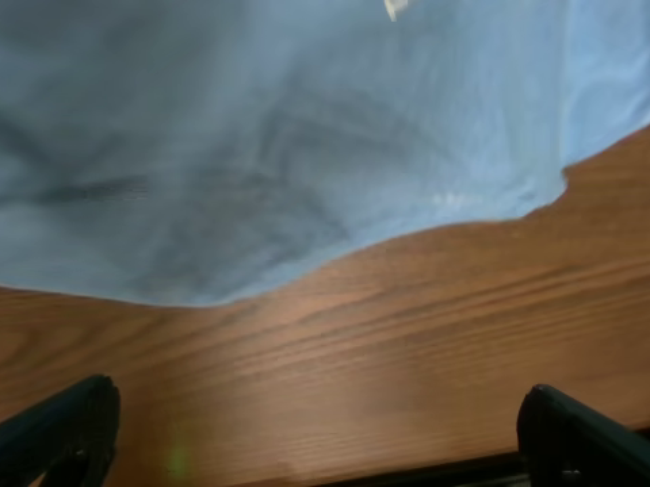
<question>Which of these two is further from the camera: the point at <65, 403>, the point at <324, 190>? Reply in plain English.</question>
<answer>I'd go with the point at <324, 190>.</answer>
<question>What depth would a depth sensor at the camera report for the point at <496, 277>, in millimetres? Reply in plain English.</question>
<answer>Depth: 246 mm.</answer>
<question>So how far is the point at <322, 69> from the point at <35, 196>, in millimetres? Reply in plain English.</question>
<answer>About 126 mm.</answer>
